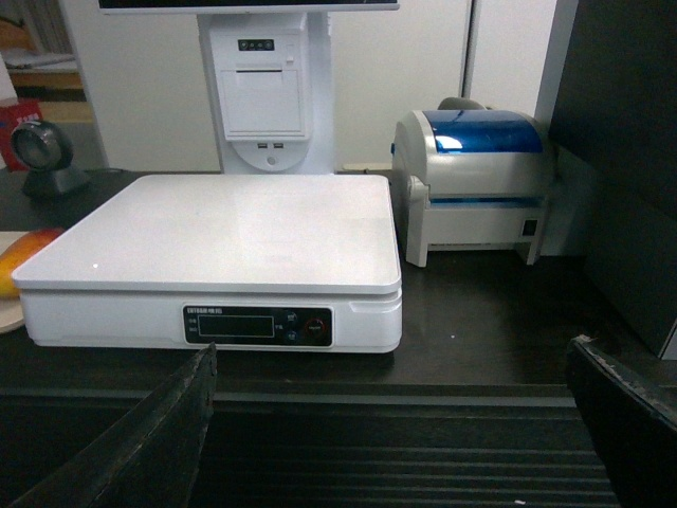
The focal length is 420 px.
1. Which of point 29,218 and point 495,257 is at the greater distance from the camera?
point 29,218
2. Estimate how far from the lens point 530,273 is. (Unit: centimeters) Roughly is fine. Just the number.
55
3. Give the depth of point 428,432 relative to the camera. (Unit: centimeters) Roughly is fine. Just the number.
42
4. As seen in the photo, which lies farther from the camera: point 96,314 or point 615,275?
point 615,275
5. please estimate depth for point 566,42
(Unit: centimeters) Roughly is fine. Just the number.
46
